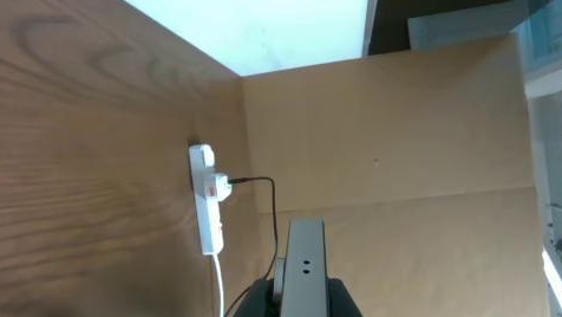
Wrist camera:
Would pixel 34,253 be more than 66 cm from the camera in this shot?
Nope
Would pixel 464,222 be more than 250 cm from the camera in this shot?
Nope
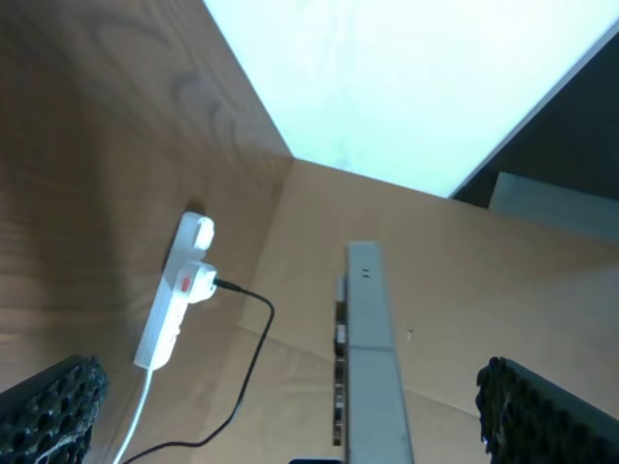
Would pixel 364,163 be more than 200 cm from the camera in this shot?
Nope
Would pixel 418,424 be more than 200 cm from the camera in this shot?
Nope
